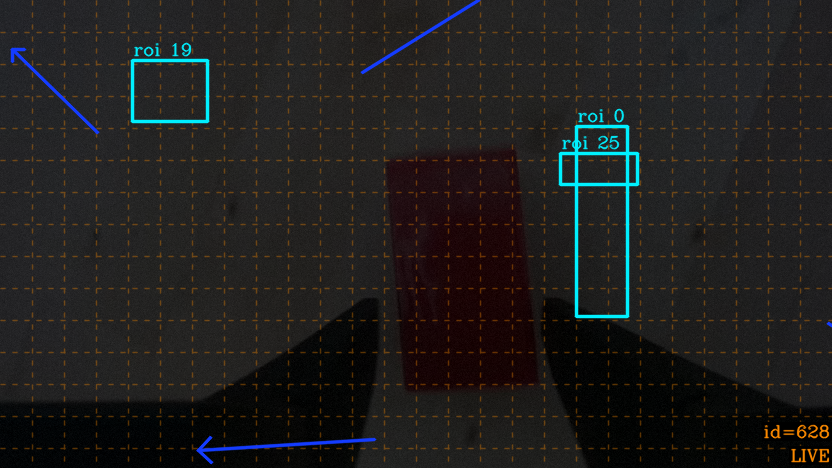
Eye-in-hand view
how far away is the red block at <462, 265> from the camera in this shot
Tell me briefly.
Roughly 0.093 metres from the viewpoint.
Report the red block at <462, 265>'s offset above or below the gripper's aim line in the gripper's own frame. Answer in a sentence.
Nudge it 0.018 metres up.
